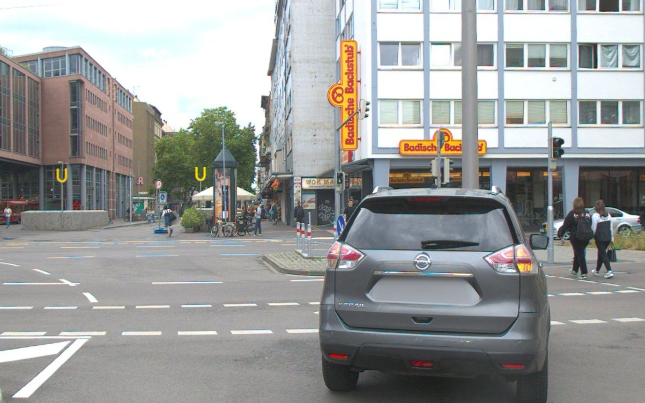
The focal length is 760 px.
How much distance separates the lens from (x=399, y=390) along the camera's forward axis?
624 centimetres

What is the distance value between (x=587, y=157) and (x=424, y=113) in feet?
29.7

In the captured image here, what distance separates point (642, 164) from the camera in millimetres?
40579

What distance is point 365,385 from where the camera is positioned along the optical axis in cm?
659

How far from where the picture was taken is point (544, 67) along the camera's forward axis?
3975 cm

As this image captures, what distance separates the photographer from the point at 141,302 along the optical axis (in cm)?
1253

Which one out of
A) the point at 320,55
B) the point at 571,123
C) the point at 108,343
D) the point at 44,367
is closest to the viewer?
the point at 44,367

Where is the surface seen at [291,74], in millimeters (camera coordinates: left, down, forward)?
(2184, -8413, 52746)

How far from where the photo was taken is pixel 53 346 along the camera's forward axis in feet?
27.2

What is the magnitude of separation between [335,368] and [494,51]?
118 ft

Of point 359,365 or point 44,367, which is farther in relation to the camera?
point 44,367

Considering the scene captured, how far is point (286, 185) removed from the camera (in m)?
57.2

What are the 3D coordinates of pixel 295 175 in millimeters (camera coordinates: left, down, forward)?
(1883, -1728, 52770)

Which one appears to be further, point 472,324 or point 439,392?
point 439,392

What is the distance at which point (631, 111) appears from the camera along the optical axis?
4073 cm

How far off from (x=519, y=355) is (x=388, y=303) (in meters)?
0.97

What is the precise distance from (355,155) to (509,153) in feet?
28.3

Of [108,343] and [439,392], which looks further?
[108,343]

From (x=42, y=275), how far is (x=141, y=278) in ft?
7.89

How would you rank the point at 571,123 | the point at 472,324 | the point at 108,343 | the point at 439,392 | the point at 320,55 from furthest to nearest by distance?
the point at 320,55 > the point at 571,123 > the point at 108,343 > the point at 439,392 > the point at 472,324

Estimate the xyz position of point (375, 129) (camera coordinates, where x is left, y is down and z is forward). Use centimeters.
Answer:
(-273, -352, 3881)

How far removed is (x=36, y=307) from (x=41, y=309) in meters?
0.19

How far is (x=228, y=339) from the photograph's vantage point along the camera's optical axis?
29.0 feet
